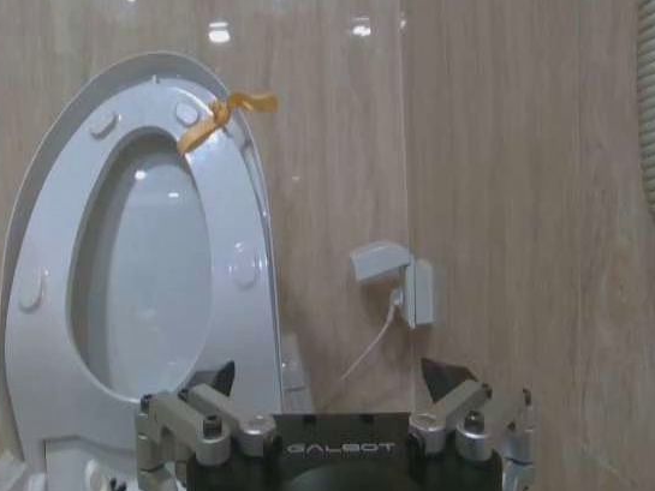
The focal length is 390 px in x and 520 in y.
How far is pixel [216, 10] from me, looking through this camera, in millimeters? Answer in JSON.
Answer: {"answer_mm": 848}
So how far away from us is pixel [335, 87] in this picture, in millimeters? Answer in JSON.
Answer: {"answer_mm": 857}
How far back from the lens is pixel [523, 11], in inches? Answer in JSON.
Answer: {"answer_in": 17.6}
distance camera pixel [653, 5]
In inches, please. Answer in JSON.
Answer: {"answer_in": 11.2}
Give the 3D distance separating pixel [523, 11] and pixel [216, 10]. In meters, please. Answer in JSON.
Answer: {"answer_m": 0.646}
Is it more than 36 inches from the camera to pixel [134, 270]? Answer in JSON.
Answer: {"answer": false}
